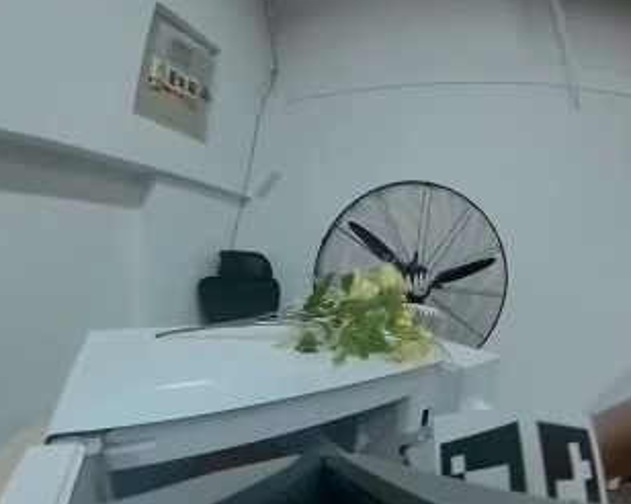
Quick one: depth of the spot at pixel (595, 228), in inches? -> Around 50.2 in.
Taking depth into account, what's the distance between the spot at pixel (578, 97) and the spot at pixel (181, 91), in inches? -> Around 79.7 in.
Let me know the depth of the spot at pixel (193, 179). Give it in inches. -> Around 57.8 in.
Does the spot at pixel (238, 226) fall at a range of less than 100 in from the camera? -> Yes.
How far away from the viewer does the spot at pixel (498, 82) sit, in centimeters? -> Around 149.0 cm.
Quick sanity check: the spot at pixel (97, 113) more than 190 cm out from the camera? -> No.
